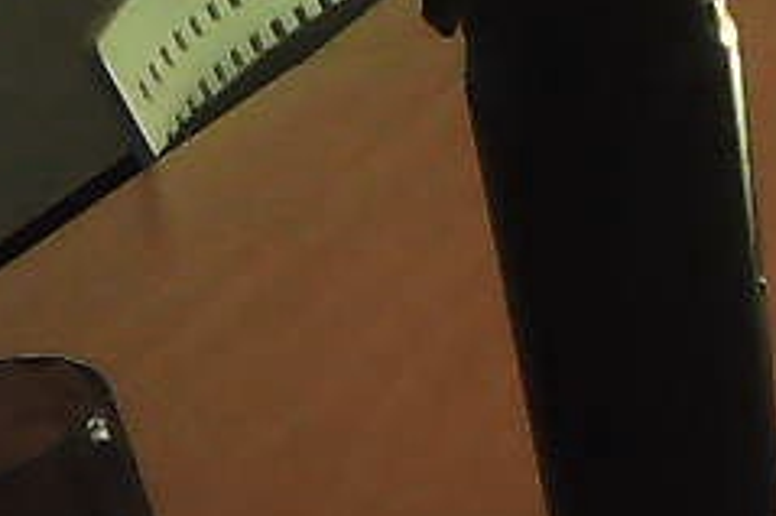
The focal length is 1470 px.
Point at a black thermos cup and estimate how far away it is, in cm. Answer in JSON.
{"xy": [589, 4], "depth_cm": 30.3}
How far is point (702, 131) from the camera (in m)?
0.326
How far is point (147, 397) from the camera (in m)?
0.613
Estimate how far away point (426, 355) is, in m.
0.603
